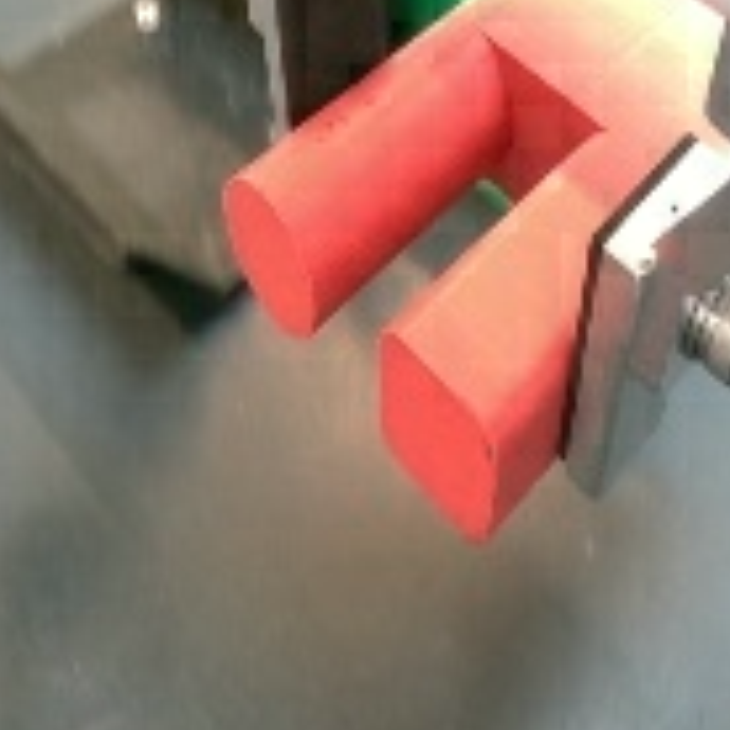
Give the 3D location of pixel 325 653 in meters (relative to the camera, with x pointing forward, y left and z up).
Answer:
(0.198, 0.009, -0.053)

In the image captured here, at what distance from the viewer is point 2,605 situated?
0.21 m

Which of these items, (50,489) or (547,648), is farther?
(50,489)

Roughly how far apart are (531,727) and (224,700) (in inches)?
2.85

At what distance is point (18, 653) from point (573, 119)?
0.517ft

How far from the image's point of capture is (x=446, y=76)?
0.15 metres

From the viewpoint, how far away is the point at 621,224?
0.11 m

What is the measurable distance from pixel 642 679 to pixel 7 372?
0.19 metres

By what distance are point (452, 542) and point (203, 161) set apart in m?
0.13

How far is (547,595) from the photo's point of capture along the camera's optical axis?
204 millimetres

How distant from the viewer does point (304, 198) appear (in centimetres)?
14.0

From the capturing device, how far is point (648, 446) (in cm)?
22.6

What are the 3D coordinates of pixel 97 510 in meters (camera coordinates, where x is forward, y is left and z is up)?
(0.221, 0.070, -0.029)

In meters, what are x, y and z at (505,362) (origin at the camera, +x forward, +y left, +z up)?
(0.118, -0.020, 0.000)

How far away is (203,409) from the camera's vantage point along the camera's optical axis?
237 millimetres

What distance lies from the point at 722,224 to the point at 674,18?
6.4 centimetres

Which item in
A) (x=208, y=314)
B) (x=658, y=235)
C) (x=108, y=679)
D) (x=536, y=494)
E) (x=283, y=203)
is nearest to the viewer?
(x=658, y=235)

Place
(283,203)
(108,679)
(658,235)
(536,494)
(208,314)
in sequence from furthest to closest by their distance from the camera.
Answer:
(208,314) → (536,494) → (108,679) → (283,203) → (658,235)

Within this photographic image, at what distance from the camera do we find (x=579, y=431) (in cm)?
12.5

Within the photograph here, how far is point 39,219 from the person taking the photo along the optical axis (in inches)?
10.95

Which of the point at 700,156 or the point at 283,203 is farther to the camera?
the point at 283,203

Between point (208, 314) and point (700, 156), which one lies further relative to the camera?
point (208, 314)

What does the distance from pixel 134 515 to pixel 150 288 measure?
0.207 feet
